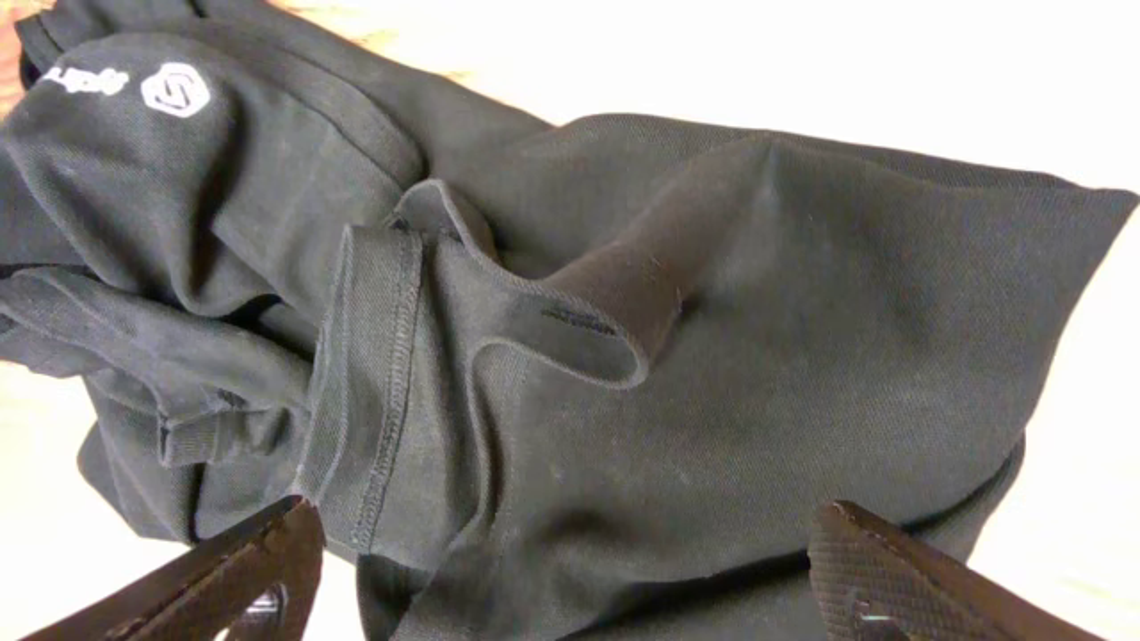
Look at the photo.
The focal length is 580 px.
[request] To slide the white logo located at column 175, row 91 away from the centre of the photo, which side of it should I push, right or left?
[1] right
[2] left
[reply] 1
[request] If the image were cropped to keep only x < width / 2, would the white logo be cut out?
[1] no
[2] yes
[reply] 1
